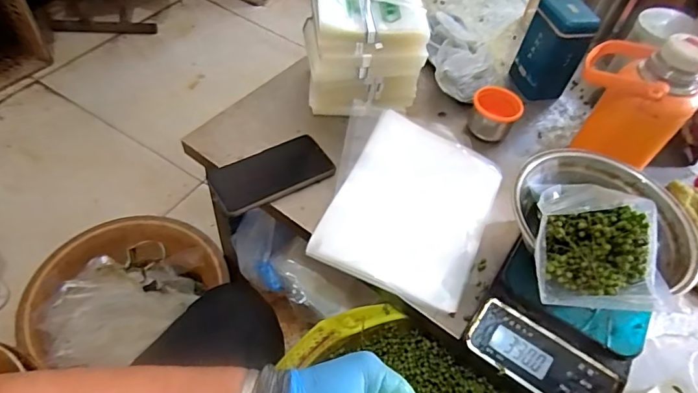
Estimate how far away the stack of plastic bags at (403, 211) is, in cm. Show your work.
Edges: (432, 131), (379, 287)
Physical size across the view ≈ 21.2 cm
Size in pixels = sqrt((432 - 379)^2 + (287 - 131)^2) = 165 px
Focal length ≈ 470 px
Depth = focal length * physical size / size in pixels = 470 * 21.2 / 165 = 60.4 cm
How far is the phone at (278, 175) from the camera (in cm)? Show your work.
Edges: (214, 195), (322, 150)
Physical size across the view ≈ 15.3 cm
Size in pixels = sqrt((322 - 214)^2 + (195 - 150)^2) = 117 px
Depth = focal length * physical size / size in pixels = 470 * 15.3 / 117 = 61.5 cm
